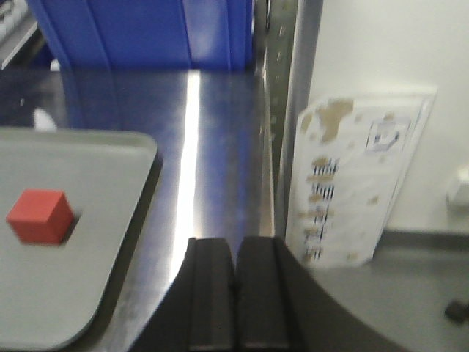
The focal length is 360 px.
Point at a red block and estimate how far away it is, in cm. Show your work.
Pixel: (39, 218)
Endpoints: (38, 243), (41, 189)
Size in the image = √((41 − 38)² + (243 − 189)²) = 54 px
Real size ≈ 4.6 cm
Distance = focal length × real size ÷ size in the image = 360 × 4.6 ÷ 54 = 30.7 cm
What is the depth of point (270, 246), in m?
0.105
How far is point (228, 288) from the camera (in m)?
0.087
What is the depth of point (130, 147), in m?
0.415
